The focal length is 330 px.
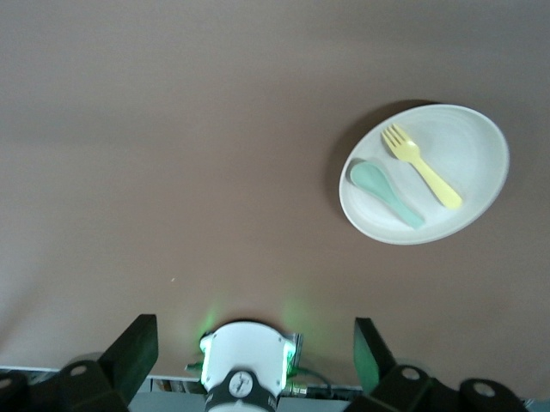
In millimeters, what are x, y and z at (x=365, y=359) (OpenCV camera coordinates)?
(35, 59, 131)

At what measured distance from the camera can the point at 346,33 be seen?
336 millimetres

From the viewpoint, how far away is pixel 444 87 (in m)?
0.365

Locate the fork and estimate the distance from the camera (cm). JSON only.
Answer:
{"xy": [422, 164], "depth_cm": 41.3}

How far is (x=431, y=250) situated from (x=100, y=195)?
49.1 cm

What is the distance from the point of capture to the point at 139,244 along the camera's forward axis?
0.513 meters

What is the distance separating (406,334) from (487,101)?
17.45 inches

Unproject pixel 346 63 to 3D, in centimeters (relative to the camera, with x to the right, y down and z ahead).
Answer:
(7.3, -15.6, 35.3)

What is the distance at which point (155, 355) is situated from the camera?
0.151 metres

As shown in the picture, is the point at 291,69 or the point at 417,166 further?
the point at 417,166

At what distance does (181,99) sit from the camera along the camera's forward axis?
380 millimetres

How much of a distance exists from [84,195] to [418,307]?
56.6cm

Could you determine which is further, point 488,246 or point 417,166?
point 488,246

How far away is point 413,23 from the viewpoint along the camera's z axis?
1.080 ft

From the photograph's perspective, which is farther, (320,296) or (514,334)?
(514,334)

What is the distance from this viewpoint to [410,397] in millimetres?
93

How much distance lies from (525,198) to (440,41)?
256 mm

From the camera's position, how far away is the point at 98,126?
402 mm
